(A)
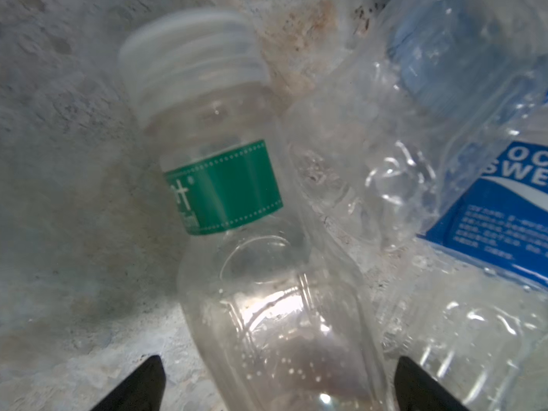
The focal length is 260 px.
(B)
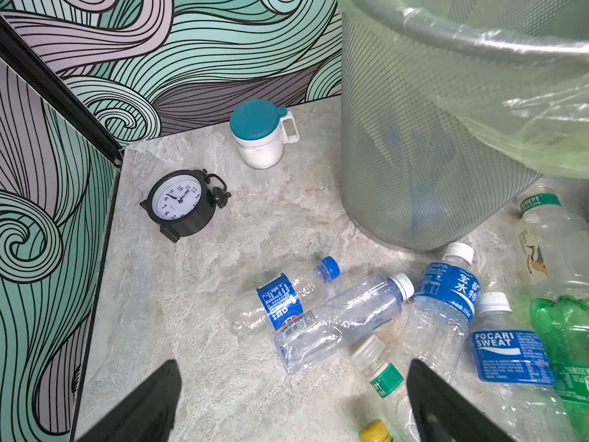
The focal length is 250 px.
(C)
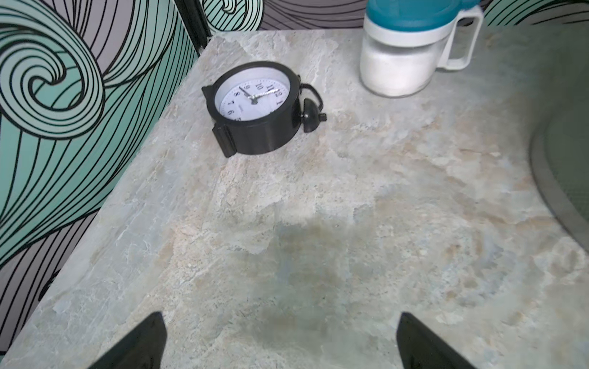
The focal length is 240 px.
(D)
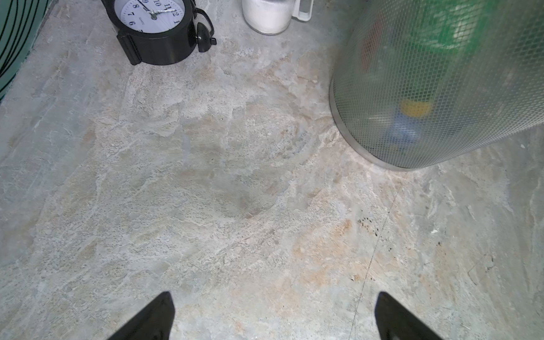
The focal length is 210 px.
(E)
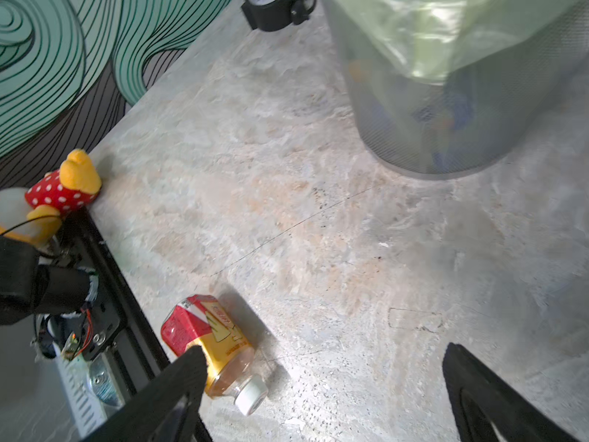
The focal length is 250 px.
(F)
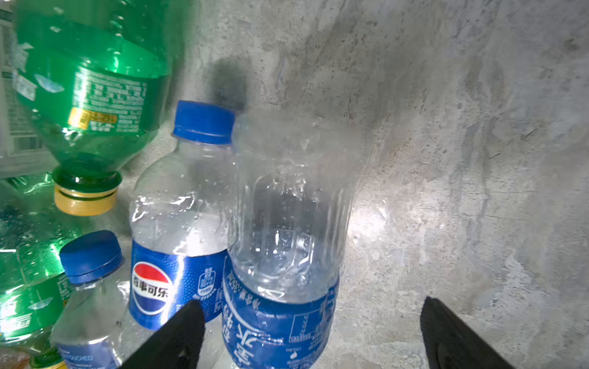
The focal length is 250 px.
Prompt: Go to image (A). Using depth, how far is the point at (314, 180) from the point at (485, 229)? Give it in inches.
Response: 3

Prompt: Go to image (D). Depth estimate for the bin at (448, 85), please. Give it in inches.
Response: 7

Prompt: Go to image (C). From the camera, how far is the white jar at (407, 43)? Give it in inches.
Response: 9

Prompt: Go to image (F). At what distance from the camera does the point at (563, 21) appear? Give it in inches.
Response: 4

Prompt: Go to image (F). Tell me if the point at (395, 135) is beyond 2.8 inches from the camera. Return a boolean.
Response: true

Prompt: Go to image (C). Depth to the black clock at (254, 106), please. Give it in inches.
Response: 10

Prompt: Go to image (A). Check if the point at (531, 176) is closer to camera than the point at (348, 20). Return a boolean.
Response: true

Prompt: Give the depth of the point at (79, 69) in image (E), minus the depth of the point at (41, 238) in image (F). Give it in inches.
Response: 14

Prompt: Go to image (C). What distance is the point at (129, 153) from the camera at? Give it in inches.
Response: 13

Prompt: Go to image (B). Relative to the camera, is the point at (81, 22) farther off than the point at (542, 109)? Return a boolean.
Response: true

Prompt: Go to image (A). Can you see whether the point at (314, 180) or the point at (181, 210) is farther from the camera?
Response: point at (314, 180)

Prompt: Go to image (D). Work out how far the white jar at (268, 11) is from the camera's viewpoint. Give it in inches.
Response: 13

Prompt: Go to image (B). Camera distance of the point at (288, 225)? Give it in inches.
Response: 16

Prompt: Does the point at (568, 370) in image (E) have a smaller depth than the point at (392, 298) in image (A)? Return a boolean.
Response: false

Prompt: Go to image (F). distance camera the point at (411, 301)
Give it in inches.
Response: 7

